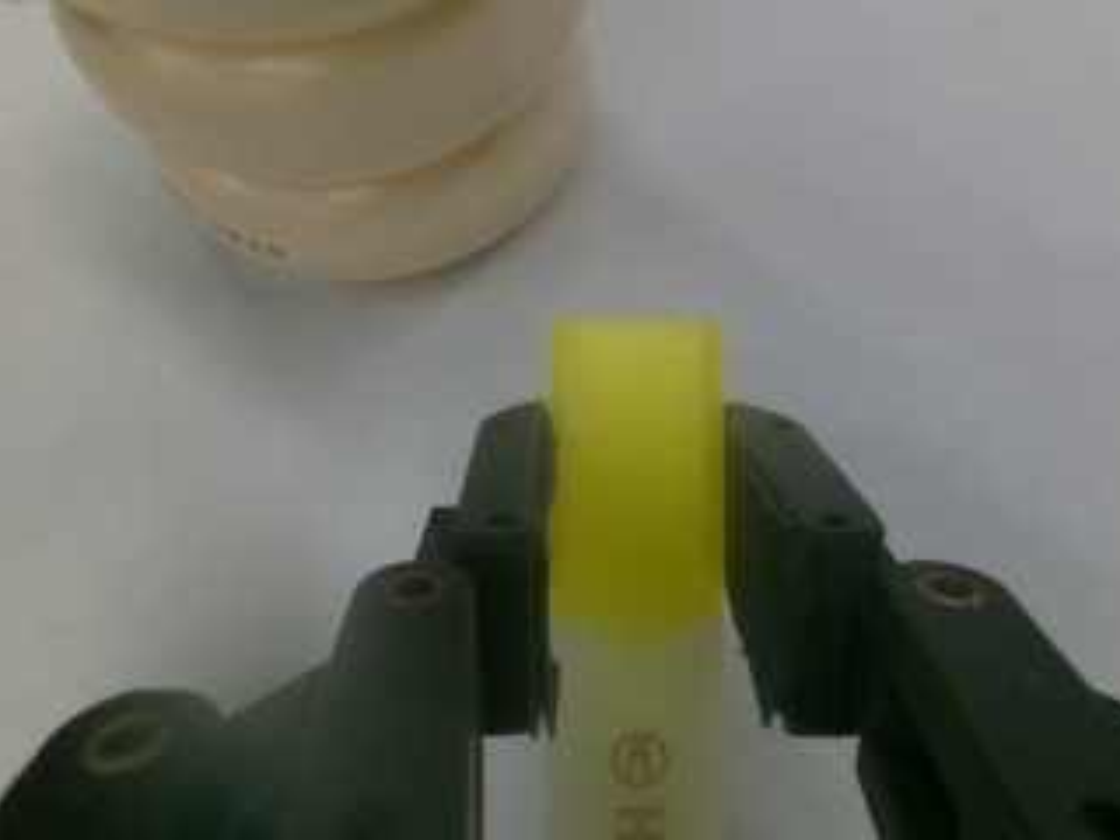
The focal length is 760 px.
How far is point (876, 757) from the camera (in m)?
0.070
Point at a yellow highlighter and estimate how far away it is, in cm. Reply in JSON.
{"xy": [638, 509], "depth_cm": 9.3}
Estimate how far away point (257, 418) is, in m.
0.165
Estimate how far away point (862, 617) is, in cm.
7.2
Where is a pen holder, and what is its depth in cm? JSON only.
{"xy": [334, 120], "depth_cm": 12.8}
